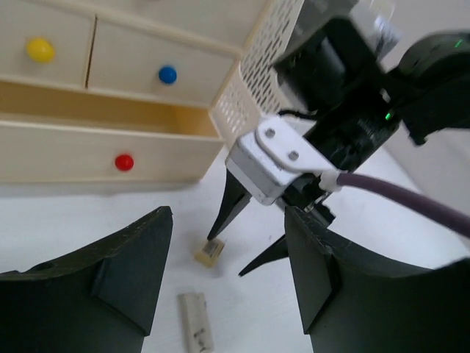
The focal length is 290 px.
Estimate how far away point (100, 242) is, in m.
0.095
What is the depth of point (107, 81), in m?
0.287
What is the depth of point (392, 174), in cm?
72.9
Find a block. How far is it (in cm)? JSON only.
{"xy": [209, 252], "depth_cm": 31.8}
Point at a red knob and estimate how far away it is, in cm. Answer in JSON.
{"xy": [123, 162], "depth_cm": 30.0}
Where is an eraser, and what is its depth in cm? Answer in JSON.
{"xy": [196, 332], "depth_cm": 26.1}
